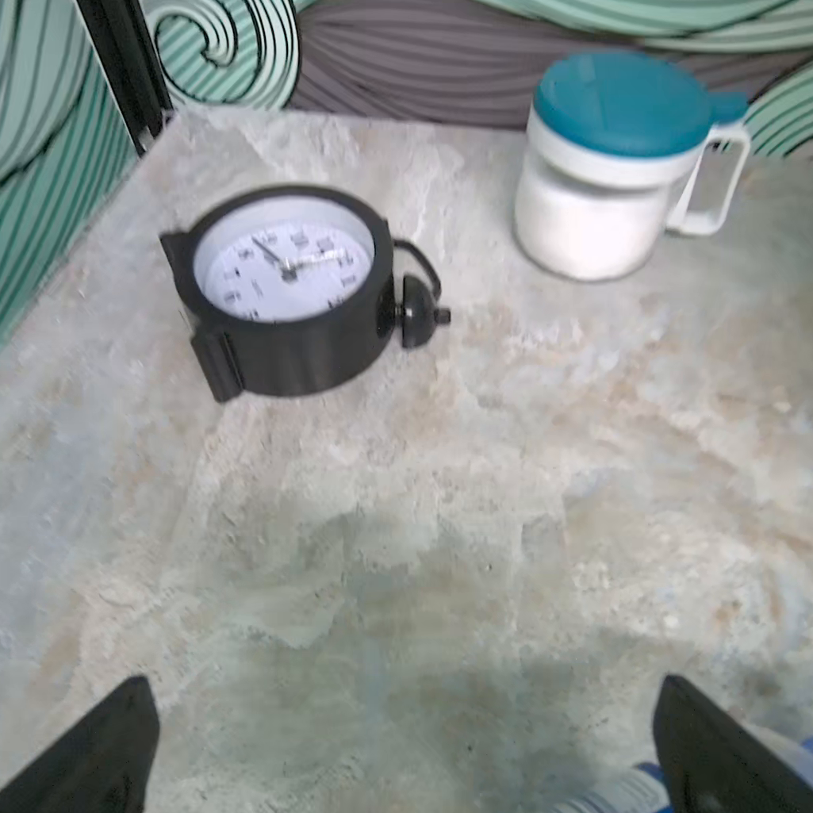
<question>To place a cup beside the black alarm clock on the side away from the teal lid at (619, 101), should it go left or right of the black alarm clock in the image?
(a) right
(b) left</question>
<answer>b</answer>
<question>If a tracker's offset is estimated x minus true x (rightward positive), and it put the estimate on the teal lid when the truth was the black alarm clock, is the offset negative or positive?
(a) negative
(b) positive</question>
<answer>b</answer>
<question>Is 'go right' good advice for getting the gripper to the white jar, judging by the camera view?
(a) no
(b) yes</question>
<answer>b</answer>
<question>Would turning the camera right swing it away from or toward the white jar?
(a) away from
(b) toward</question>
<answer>b</answer>
